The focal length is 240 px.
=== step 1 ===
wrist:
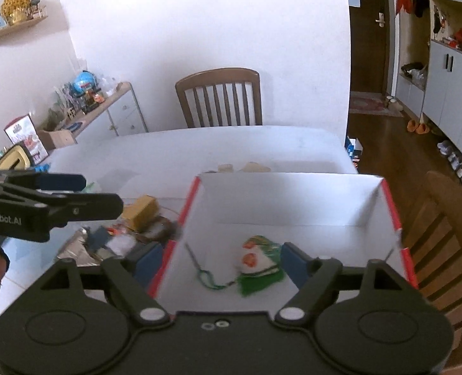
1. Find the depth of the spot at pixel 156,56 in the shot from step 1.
1.158 meters
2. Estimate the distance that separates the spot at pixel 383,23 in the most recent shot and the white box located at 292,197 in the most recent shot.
3.018 meters
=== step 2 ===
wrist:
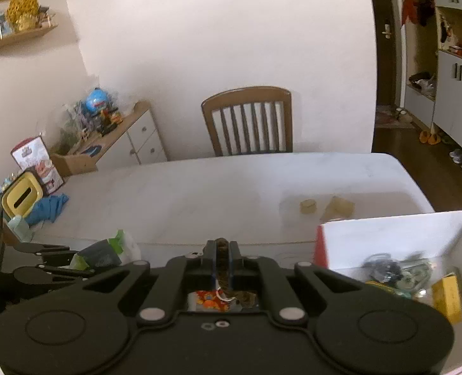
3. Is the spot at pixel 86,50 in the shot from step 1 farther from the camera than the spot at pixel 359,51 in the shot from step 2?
yes
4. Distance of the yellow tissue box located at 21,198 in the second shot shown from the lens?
0.580 meters
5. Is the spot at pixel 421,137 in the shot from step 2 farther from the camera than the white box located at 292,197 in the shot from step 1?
yes
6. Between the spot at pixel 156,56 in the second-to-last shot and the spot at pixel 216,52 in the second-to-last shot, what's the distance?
0.348 meters
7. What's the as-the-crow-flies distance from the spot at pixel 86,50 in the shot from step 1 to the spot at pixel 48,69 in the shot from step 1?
0.309 meters
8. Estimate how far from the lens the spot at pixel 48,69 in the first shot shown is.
0.922 meters
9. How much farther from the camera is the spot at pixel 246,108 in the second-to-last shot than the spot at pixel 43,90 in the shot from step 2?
0.444 meters
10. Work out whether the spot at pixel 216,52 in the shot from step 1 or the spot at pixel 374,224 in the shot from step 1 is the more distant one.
the spot at pixel 216,52 in the shot from step 1
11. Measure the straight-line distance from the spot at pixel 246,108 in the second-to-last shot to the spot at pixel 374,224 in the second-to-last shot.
1.069 meters
